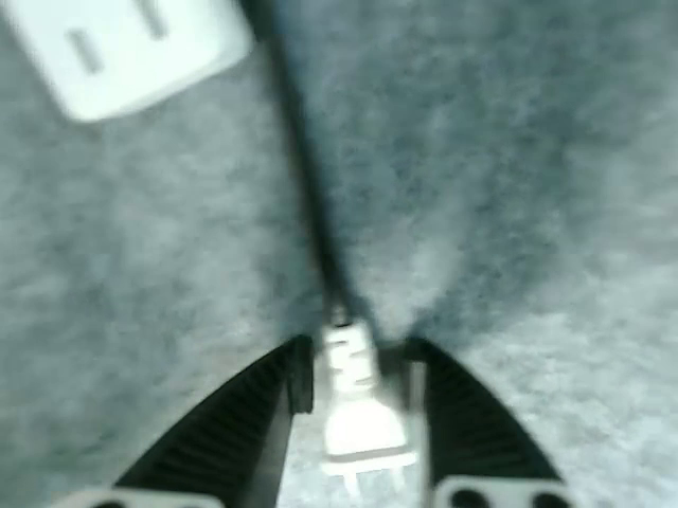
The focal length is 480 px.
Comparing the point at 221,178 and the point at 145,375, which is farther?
the point at 145,375

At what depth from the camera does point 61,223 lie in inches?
3.85

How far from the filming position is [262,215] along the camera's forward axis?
9.3 cm

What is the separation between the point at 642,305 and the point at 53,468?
0.153m

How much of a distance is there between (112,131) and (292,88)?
35 millimetres

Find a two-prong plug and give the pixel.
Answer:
[356, 409]

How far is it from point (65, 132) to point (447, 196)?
0.072 m

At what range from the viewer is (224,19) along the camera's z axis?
0.251ft

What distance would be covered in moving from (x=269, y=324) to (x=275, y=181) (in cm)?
3.3

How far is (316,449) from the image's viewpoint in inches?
4.83

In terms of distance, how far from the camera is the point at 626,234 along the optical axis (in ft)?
0.284

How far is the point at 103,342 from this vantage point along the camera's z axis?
110mm

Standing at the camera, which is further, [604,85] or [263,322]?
[263,322]

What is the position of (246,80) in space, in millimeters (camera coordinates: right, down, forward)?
(-18, -30, 82)

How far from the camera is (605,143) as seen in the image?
3.15 inches

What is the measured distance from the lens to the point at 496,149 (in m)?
0.083

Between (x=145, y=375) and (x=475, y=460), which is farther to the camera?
(x=145, y=375)

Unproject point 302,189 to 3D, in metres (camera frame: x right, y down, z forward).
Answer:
(-0.009, -0.012, 0.090)
